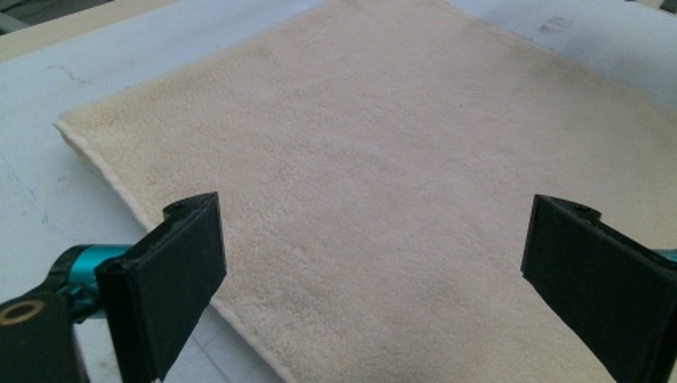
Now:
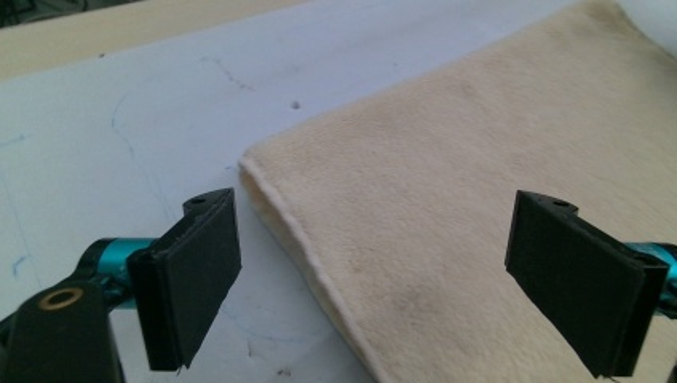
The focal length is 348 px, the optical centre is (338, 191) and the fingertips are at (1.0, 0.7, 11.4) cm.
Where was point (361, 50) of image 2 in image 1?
[187, 39]
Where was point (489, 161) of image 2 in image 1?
[273, 98]
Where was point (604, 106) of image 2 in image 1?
[384, 47]
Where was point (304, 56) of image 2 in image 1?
[139, 52]
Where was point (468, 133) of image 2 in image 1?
[259, 81]
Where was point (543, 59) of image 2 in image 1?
[336, 21]
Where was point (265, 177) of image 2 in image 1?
[73, 130]
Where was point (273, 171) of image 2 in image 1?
[80, 126]
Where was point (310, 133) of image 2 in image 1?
[118, 98]
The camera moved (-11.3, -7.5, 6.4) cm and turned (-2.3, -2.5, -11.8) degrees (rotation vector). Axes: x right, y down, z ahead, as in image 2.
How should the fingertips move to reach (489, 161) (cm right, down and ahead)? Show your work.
In image 1: (273, 98)
Lens distortion: small
Corrected for the turn = (273, 98) rotated by (2.3, 2.5, 11.8) degrees = (310, 74)
Disparity in x = 310 - 489 = -179 px
Pixels from centre = 310 - 338 = -28 px
Depth = (focal length × move right - pixels from centre × move ahead) / disparity = (348 × (-11.3) - (-28) × 6.4) / (-179) = (-3932.4 - (-179.2)) / (-179) = -3753.2 / (-179) = 21.0 cm
Right of the camera = (x - centre x) × depth / focal length = (489 - 338) × 21.0 / 348 = 9.1 cm
Down from the camera = (y - centre y) × depth / focal length = (161 - 191) × 21.0 / 348 = -1.8 cm
From the fingertips = (right, down, depth) - fingertips = (9.1, -1.8, 21.0) - (1.0, 0.7, 11.4) = (8.1, -2.5, 9.6) cm
Would closing now pinch that exact spot? no
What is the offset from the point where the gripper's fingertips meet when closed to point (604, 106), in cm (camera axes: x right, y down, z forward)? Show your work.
In image 1: (384, 47)
Lens distortion: small
Corrected for the turn = (384, 47) rotated by (2.3, 2.5, 11.8) degrees = (431, 44)
Disparity in x = 431 - 604 = -173 px
Pixels from centre = 431 - 338 = 93 px
Depth = (focal length × move right - pixels from centre × move ahead) / disparity = (348 × (-11.3) - 93 × 6.4) / (-173) = (-3932.4 - 595.2) / (-173) = -4527.6 / (-173) = 26.2 cm
Right of the camera ≈ 20.3 cm
Down from the camera ≈ -6.5 cm
From the fingertips = (right, down, depth) - fingertips = (20.3, -6.5, 26.2) - (1.0, 0.7, 11.4) = (19.3, -7.2, 14.8) cm
Would closing now pinch that exact spot? no
